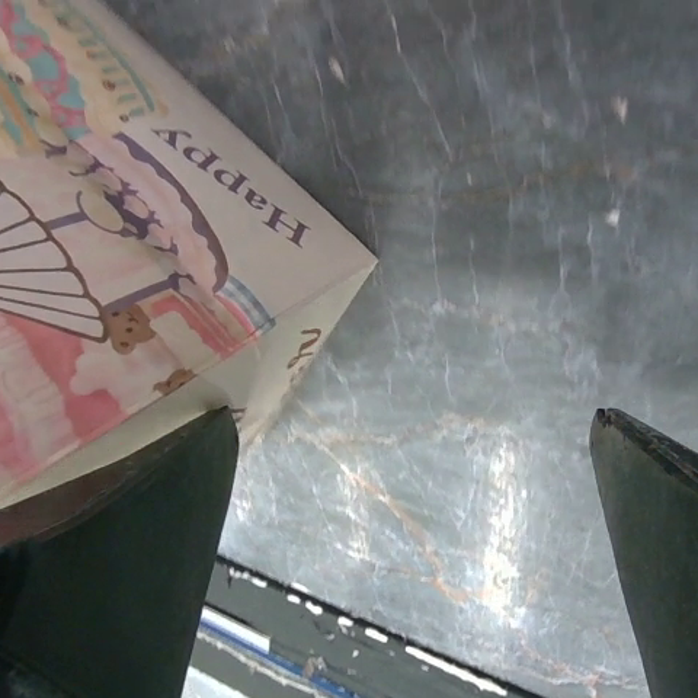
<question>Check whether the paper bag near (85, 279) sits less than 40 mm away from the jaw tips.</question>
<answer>No.</answer>
